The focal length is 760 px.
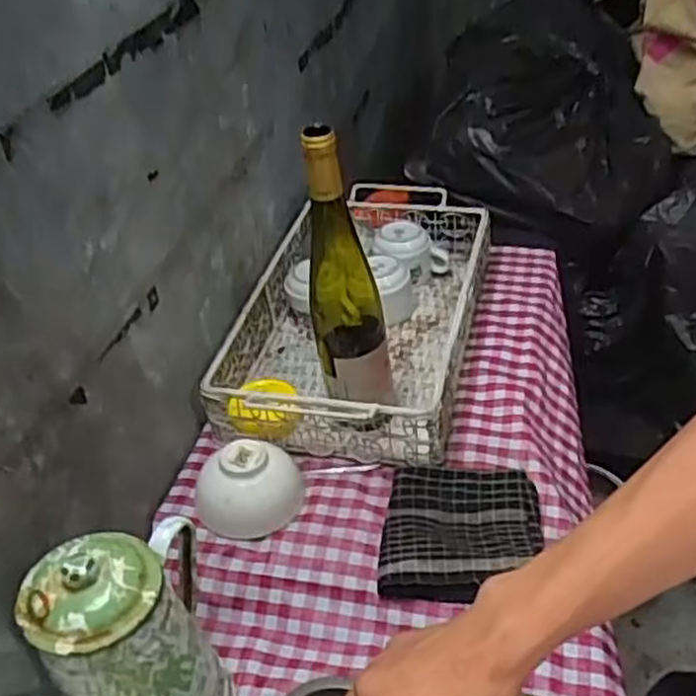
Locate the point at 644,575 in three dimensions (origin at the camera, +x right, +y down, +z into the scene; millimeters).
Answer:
(153, 118, 383)

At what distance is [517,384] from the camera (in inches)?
34.47

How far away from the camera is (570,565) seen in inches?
15.22

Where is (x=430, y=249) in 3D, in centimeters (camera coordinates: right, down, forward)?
(11.0, -12.8, 101.6)

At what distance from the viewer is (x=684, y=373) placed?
1.116 metres

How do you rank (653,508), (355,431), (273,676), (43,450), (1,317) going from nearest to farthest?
(653,508)
(1,317)
(43,450)
(273,676)
(355,431)

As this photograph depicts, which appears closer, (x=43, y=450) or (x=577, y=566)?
(x=577, y=566)

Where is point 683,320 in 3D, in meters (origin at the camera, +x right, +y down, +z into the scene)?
(0.484, -0.038, 1.093)

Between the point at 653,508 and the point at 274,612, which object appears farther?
the point at 274,612

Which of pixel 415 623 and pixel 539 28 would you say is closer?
pixel 415 623

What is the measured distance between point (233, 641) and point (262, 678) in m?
0.050

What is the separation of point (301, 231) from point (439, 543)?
0.501 m

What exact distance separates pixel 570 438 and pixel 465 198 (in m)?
0.382

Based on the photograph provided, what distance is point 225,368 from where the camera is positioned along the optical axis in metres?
0.851

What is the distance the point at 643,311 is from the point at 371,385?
543 mm

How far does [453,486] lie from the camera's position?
744 millimetres

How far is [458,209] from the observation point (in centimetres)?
103.2

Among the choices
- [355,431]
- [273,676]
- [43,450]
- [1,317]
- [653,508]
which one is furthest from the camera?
[355,431]

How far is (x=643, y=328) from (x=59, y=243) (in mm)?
862

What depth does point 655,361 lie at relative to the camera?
116.0cm

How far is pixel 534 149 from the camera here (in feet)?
3.594

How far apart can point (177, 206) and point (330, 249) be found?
8.05 inches

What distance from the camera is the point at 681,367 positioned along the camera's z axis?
1137 millimetres
